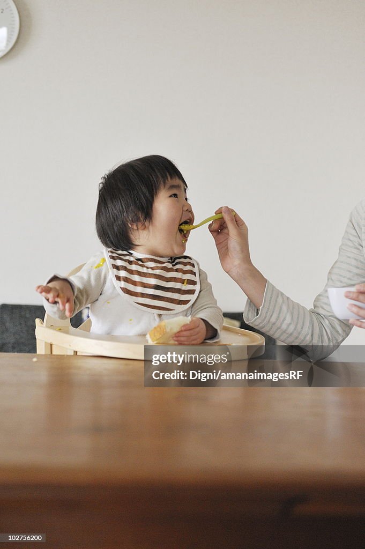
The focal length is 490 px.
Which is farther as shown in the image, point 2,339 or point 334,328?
point 2,339

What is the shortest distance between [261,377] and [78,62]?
6.94ft

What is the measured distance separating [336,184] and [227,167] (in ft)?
1.60

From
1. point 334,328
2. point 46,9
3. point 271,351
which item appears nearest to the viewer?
point 334,328

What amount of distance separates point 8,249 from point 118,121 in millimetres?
734

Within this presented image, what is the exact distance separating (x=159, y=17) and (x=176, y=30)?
0.09 metres

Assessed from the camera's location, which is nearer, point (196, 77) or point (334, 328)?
point (334, 328)

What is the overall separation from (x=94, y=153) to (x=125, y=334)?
1294 mm

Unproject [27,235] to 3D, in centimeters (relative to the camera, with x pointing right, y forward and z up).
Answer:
(-68, 213, 17)

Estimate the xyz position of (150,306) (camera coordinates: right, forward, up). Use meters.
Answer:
(-0.07, 1.06, -0.07)

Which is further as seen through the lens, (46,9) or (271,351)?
(46,9)

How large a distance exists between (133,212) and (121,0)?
1.31 m

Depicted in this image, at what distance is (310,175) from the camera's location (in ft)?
7.04

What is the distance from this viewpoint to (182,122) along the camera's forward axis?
2125 millimetres

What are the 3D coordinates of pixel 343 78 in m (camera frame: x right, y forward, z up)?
(0.70, 2.13, 0.86)

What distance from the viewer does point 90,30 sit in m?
2.08

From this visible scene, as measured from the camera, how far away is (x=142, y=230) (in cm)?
124

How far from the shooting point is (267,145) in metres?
2.13

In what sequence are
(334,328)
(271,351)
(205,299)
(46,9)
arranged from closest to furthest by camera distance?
(334,328) < (205,299) < (271,351) < (46,9)

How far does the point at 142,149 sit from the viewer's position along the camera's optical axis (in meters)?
2.13

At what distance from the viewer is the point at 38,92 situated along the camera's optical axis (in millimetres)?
2105

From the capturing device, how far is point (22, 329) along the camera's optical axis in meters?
1.97

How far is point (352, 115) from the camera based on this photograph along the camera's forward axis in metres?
2.14
